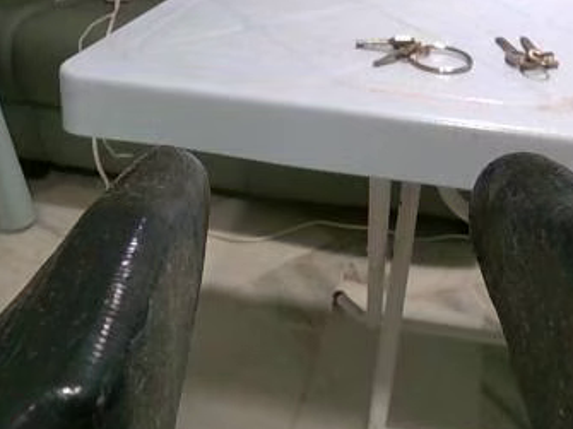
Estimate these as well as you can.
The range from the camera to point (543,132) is 35 cm.
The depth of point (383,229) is 83 cm.
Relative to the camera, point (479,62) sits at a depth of 44 cm.
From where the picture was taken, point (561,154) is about 34 cm away.
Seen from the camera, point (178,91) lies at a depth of 39 cm.
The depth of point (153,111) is 40 cm.
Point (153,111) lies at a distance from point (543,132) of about 21 cm.
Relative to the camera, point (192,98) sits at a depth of 39 cm.
